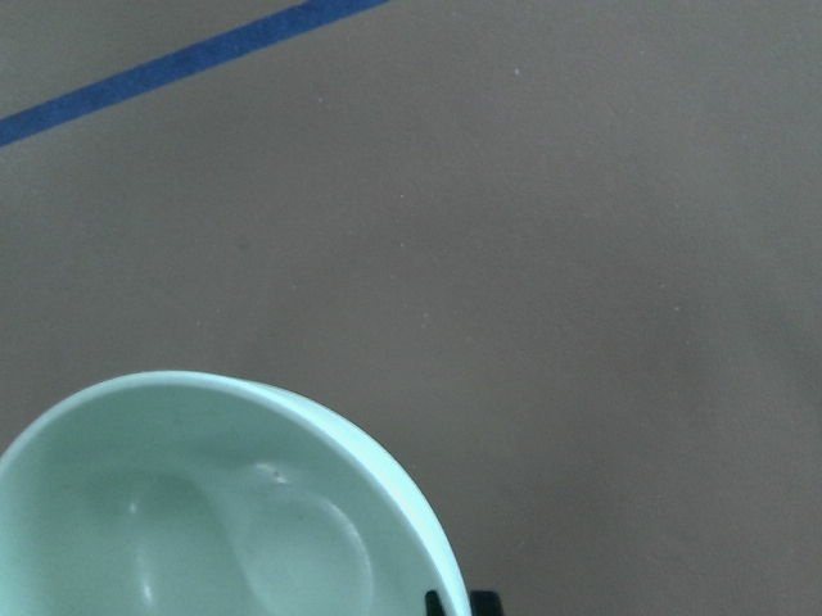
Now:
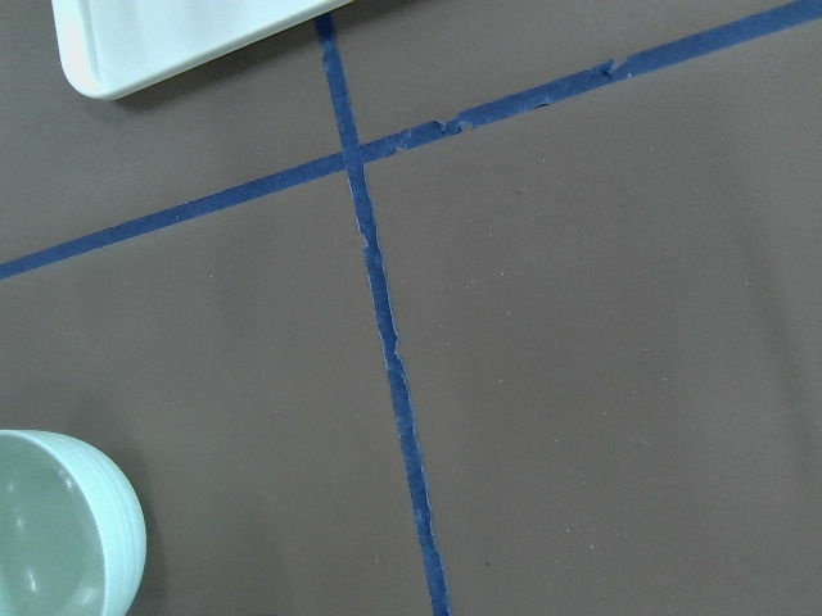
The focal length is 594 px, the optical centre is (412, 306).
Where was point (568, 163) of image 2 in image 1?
out of view
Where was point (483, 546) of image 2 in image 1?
out of view
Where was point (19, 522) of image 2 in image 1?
[137, 569]
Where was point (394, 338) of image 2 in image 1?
out of view
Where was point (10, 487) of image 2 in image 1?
[121, 499]
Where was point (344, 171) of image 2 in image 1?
out of view
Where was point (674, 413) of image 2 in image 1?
out of view
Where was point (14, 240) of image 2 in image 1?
[83, 51]
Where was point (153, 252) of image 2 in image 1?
[391, 38]
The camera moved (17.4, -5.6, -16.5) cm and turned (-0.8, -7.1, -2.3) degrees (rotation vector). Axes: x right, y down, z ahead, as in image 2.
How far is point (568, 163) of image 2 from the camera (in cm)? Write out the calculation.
Same point in image 1: out of view, so can't triangulate
Depth ≈ 27.6 cm
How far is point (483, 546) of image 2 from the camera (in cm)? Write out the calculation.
Same point in image 1: out of view, so can't triangulate
Depth ≈ 28.9 cm
